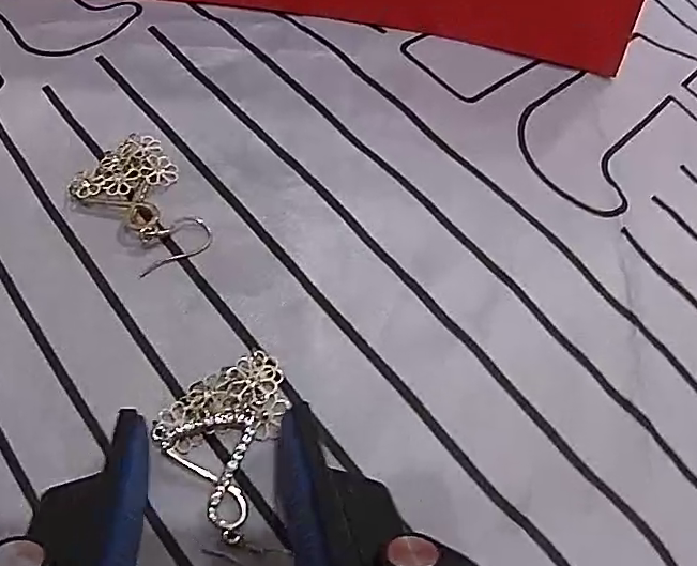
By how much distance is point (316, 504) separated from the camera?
0.092 m

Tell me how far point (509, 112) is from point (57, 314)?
13.2 centimetres

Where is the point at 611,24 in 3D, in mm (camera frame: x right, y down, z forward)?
(82, -75, 177)

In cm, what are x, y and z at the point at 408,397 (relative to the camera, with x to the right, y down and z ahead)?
(1.3, 2.3, 13.6)

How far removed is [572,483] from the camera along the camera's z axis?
0.422ft

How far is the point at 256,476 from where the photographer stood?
0.124 meters

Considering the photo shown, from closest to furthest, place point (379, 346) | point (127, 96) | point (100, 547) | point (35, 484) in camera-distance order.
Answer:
point (100, 547) < point (35, 484) < point (379, 346) < point (127, 96)

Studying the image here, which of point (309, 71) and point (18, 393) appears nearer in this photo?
point (18, 393)

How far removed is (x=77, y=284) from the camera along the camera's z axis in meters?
0.142

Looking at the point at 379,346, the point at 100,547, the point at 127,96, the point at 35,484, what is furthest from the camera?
the point at 127,96

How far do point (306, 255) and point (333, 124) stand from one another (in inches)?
1.66

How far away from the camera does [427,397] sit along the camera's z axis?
136mm

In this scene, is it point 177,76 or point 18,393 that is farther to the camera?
point 177,76

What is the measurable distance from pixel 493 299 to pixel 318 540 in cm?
8.0

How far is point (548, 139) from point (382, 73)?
0.167 ft

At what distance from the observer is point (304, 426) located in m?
0.115

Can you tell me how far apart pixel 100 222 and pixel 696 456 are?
0.495ft

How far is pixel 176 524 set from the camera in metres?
0.117

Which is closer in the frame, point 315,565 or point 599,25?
point 315,565

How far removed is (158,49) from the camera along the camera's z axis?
0.183 m

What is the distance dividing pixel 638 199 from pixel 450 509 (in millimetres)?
100

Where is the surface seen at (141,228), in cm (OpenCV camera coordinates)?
(-4.8, -1.3, 14.9)

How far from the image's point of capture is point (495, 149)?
17.4 cm
